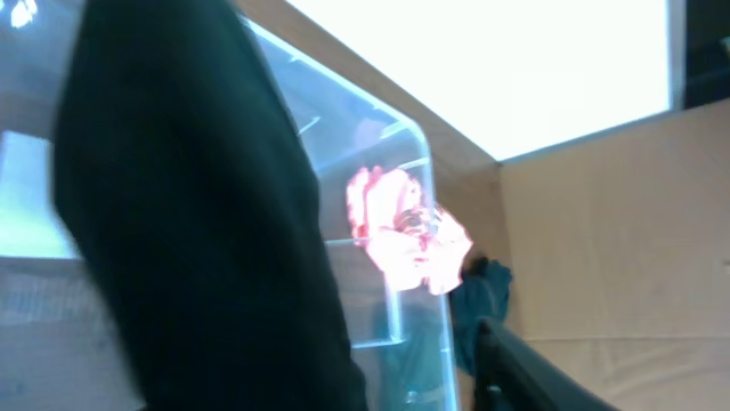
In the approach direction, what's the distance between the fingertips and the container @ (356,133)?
around 24.0 centimeters
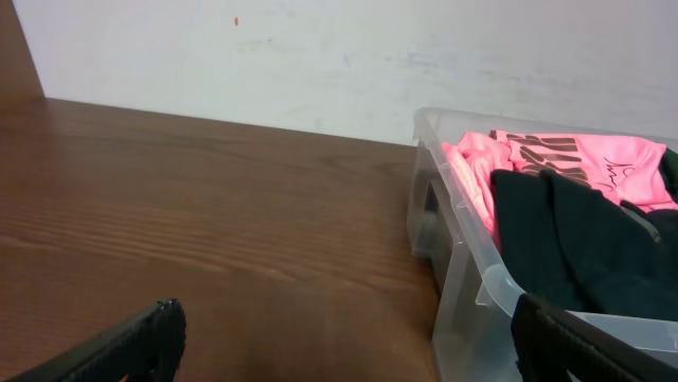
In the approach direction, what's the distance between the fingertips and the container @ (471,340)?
around 8.5 centimeters
